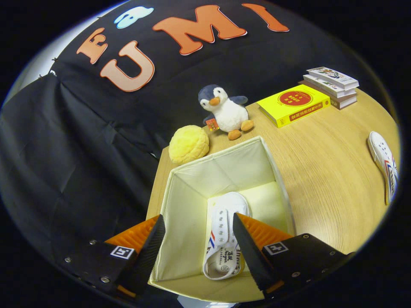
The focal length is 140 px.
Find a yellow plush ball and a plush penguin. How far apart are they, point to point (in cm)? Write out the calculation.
Yellow plush ball: at (188, 144), depth ≈ 46.9 cm
Plush penguin: at (226, 112), depth ≈ 44.6 cm
Offset across the image ≈ 18.0 cm
Depth offset = 46.9 − 44.6 = 2.3 cm
Distance = √(offset across the image² + depth offset²) = √(18.0² + 2.3²) = 18.1 cm
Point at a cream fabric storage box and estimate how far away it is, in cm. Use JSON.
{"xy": [183, 188], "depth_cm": 28.3}
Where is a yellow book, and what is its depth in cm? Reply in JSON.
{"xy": [295, 104], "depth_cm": 37.1}
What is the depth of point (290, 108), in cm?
37.6
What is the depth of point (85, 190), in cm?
57.2
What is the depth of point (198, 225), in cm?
27.5
